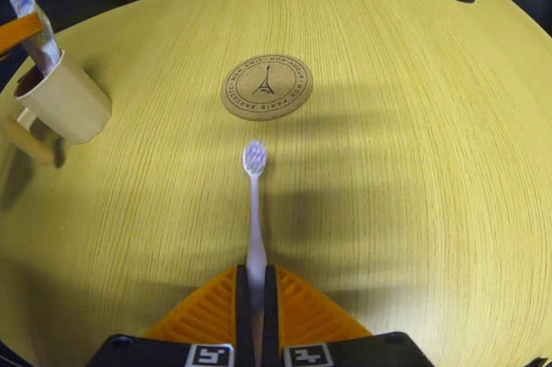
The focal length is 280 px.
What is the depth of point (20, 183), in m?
0.311
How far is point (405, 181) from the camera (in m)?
0.187
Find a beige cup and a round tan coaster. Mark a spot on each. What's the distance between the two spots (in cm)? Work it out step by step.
Beige cup: pixel (61, 98), depth ≈ 25.0 cm
Round tan coaster: pixel (268, 83), depth ≈ 27.6 cm
Gap in the image plane ≈ 21.8 cm
Depth gap = 27.6 - 25.0 = 2.6 cm
Distance = √(gap in the image plane² + depth gap²) = √(21.8² + 2.6²) = 22.0 cm
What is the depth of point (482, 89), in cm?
20.4
